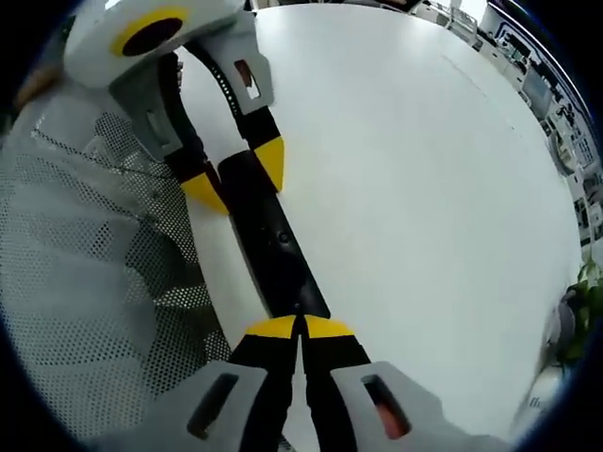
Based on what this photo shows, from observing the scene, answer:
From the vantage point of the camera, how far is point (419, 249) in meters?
0.146

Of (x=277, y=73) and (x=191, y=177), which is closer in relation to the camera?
(x=191, y=177)

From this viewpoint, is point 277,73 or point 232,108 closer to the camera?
point 232,108

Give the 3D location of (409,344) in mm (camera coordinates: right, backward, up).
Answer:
(92, -126, -99)

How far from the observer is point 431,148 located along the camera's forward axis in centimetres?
17.1

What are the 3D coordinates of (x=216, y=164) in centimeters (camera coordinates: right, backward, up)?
(-8.1, -17.3, 5.9)

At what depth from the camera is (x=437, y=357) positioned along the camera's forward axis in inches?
4.69

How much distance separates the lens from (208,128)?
18.7 cm

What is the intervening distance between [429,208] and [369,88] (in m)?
0.165

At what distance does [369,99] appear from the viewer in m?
0.190

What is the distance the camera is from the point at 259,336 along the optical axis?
79 mm

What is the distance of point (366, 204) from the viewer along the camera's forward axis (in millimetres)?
158

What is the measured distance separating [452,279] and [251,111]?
0.211m

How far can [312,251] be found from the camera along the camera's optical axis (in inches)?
5.90

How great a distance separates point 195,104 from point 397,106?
258 millimetres

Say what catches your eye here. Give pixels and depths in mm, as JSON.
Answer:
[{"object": "remote control", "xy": [268, 240], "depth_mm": 143}, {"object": "desk", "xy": [424, 188], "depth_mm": 159}]

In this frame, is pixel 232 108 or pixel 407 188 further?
pixel 407 188

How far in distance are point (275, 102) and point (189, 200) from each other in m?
0.141
